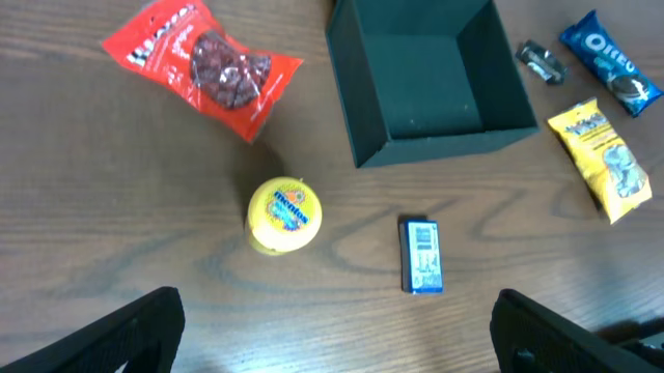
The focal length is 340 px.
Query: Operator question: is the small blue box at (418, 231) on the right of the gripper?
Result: yes
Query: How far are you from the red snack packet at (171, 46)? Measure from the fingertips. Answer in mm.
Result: roughly 327 mm
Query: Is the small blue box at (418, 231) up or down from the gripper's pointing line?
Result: down
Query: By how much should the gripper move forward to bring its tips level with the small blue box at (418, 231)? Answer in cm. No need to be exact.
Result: roughly 23 cm
